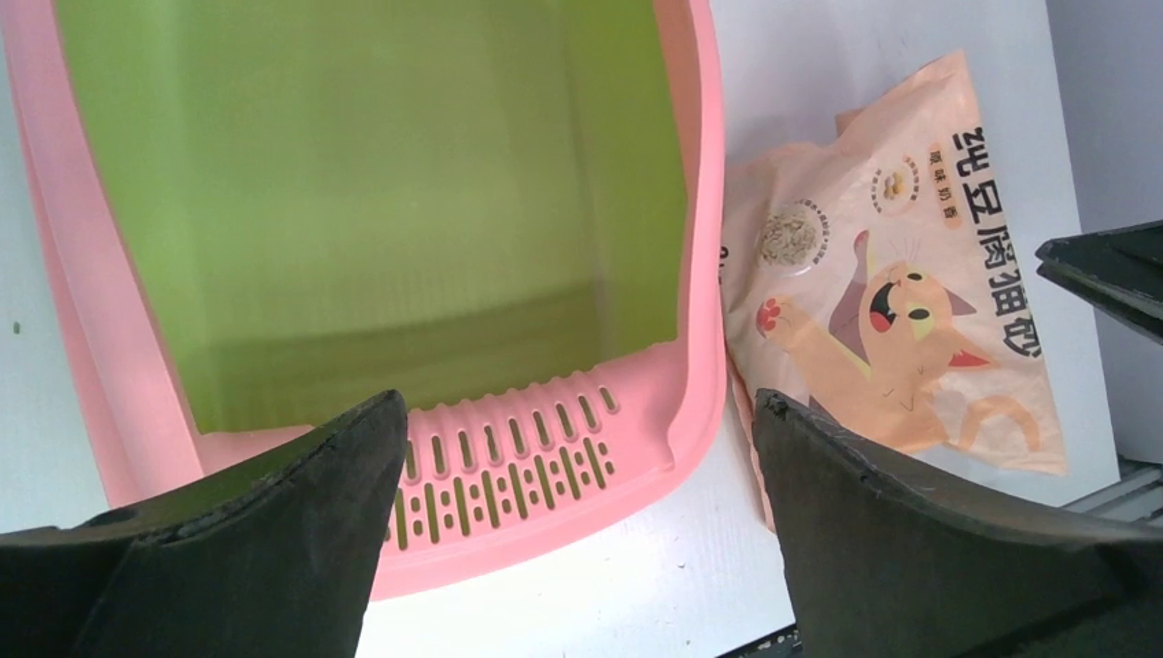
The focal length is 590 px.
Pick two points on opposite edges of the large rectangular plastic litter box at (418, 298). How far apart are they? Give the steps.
Real size ≈ 26.4 cm
Opposite edges: (55, 298), (716, 298)
Apparent size = 716 - 55 = 661 px
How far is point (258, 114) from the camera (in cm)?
31.8
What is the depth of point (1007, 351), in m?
0.374
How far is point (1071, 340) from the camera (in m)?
0.581
